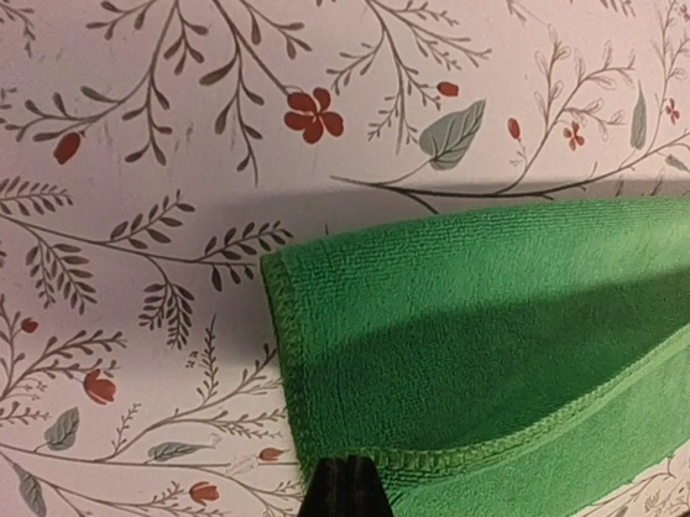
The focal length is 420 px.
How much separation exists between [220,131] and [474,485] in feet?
0.572

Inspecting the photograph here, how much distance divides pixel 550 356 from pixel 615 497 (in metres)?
0.165

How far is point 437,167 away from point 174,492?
15.5 cm

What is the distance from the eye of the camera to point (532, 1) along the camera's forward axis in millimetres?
140

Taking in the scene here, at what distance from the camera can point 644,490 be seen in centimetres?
22.1

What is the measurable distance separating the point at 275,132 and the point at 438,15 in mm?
74

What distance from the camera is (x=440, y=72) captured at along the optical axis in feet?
0.444

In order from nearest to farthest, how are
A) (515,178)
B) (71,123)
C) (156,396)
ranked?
1. (71,123)
2. (156,396)
3. (515,178)

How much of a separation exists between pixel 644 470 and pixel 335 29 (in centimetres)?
31.4

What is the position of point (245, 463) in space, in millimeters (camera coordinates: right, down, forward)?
(-37, 75, 140)

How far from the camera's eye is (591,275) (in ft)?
0.517

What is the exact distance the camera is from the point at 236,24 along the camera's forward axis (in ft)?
0.382

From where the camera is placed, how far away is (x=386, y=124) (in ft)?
0.439

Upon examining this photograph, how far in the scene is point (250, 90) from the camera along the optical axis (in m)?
0.121

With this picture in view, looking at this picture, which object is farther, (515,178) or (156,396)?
(515,178)

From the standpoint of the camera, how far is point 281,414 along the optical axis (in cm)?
14.1

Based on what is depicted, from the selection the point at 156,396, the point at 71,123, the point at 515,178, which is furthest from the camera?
the point at 515,178

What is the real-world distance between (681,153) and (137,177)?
257mm

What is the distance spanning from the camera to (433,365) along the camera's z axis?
0.450ft

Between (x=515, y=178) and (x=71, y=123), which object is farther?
(x=515, y=178)

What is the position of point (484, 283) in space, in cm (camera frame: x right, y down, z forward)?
(4.8, 0.9, 14.1)

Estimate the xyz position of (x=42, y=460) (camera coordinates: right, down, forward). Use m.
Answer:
(-0.116, 0.077, 0.120)
